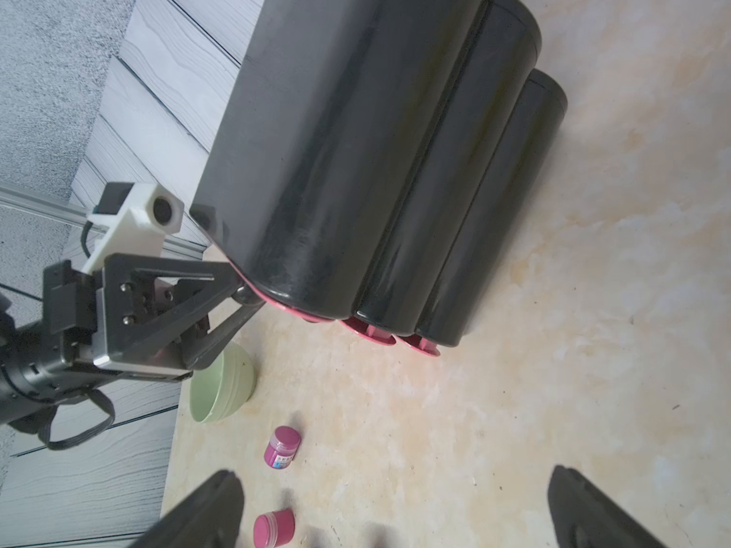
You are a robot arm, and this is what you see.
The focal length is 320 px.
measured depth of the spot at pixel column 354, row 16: 5.8 inches
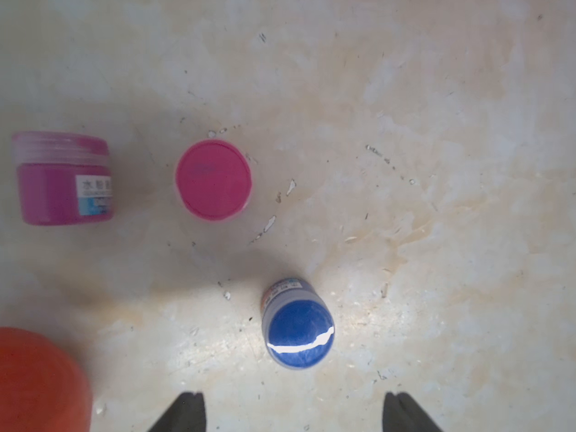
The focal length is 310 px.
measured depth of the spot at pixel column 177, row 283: 6.2 inches
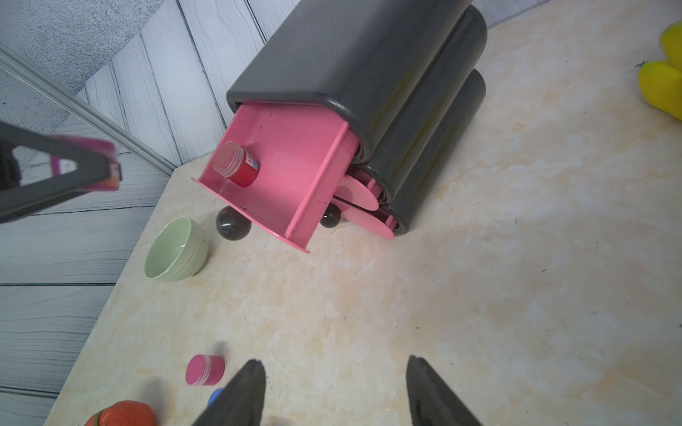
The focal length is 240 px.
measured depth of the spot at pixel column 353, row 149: 7.0 inches
